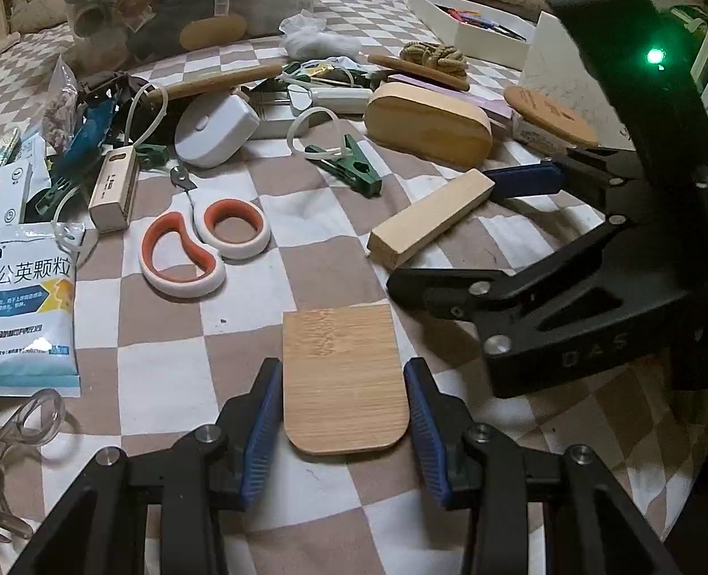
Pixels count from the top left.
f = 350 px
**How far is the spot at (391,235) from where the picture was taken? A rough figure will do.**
15 cm

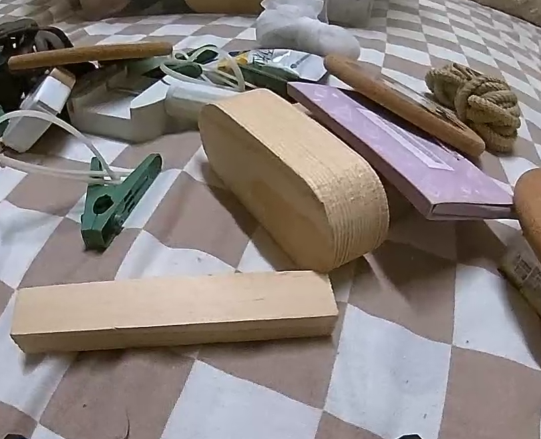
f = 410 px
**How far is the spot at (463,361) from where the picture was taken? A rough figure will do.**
12 cm

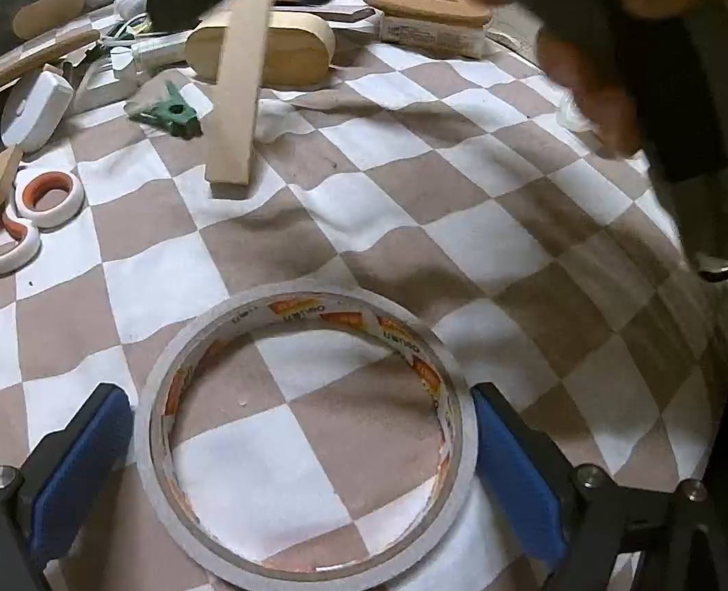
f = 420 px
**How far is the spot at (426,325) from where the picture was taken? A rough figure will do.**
13 cm

